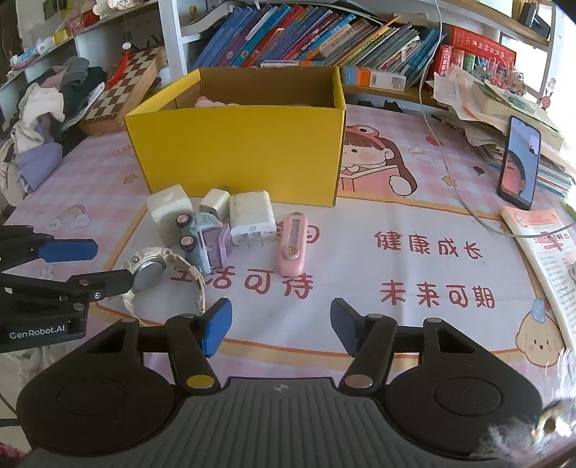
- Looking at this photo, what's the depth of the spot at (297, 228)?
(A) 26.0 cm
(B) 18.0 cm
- (A) 26.0 cm
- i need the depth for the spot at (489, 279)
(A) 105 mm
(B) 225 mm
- (B) 225 mm
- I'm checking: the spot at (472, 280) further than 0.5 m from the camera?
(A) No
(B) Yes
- (A) No
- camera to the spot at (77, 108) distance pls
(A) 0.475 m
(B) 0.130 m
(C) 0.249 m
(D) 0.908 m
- (A) 0.475 m
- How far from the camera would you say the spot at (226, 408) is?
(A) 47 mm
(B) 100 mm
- (A) 47 mm
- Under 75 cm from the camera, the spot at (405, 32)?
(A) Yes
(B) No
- (A) Yes
